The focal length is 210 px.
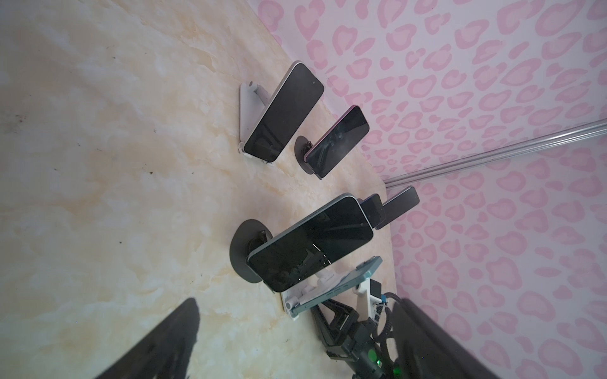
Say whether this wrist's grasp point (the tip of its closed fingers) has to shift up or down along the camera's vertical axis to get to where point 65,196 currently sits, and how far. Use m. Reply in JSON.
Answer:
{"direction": "up", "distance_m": 0.045}

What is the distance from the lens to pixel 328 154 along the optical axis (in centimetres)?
44.3

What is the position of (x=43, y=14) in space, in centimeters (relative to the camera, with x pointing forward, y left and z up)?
(19.6, 23.2, 15.2)

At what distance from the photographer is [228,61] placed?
0.368m

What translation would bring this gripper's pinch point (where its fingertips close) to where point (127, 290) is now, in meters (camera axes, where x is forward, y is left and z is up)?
(0.104, 0.155, -0.037)

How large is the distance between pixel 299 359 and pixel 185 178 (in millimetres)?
312

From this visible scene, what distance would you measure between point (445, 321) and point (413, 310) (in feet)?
2.820

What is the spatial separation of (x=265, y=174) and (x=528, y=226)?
85.3cm

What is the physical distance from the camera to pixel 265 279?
0.877ft

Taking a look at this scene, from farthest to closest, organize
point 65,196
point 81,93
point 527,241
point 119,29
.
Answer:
1. point 527,241
2. point 119,29
3. point 81,93
4. point 65,196

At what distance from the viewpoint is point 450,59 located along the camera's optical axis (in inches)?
21.36

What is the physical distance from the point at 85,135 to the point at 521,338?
102.0cm

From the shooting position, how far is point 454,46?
1.701 feet

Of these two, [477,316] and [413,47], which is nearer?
[413,47]

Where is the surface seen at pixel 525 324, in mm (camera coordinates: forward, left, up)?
(599, -651, -356)

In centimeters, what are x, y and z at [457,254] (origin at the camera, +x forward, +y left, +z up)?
(75.6, -57.8, -21.7)

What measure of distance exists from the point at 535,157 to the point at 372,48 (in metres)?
0.684

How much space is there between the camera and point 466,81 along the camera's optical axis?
585mm

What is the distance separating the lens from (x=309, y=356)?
0.360 meters

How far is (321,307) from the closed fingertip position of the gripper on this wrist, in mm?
337

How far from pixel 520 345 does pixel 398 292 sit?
327 millimetres

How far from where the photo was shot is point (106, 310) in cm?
18.4

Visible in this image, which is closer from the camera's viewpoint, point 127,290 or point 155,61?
point 127,290

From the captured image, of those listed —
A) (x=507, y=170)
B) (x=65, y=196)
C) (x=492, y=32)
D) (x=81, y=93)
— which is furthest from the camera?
(x=507, y=170)

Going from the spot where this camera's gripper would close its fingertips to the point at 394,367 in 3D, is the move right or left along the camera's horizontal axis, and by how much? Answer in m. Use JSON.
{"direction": "right", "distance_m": 0.153}

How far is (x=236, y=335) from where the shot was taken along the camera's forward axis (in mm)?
268

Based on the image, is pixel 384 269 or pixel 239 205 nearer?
pixel 239 205
